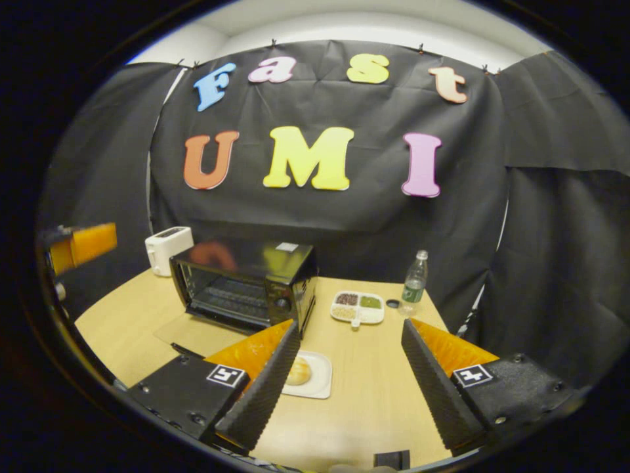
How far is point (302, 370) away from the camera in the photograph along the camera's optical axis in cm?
33.8

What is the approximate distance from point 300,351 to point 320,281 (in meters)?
0.36

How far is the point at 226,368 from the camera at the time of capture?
2.87 inches

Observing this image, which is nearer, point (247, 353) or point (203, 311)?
point (247, 353)

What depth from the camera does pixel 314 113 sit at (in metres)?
0.77

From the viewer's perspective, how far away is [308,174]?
32.38 inches

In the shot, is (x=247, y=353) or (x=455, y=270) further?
(x=455, y=270)

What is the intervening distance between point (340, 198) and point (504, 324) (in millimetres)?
977

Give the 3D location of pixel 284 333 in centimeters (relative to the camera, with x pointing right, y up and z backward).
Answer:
(-2.3, -7.4, -12.9)

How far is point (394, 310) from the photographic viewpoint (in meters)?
0.57

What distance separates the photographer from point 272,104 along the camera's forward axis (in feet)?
2.50

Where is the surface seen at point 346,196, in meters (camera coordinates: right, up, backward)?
(0.122, 0.181, -0.808)

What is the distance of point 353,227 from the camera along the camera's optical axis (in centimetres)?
81.6

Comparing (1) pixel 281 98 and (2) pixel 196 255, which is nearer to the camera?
(2) pixel 196 255

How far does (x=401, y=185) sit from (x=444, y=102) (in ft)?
1.82

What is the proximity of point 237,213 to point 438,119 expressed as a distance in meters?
1.00

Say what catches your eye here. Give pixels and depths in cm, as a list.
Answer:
- sectioned dish [357, 307]: 57.8 cm
- white square plate [319, 384]: 32.7 cm
- white toaster [168, 248]: 71.0 cm

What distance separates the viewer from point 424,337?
103mm
